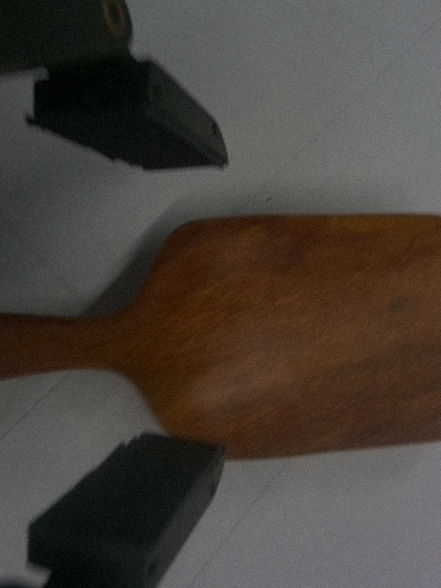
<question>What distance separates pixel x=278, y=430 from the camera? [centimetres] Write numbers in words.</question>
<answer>Thirteen centimetres.</answer>
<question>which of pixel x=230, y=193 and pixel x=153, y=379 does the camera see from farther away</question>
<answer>Pixel x=230, y=193.</answer>
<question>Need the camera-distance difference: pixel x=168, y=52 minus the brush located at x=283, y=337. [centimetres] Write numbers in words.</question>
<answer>Four centimetres.</answer>
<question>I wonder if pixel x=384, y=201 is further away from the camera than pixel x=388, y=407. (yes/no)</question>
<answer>Yes.</answer>
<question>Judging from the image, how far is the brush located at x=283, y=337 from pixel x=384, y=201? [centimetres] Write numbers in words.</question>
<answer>Eleven centimetres.</answer>
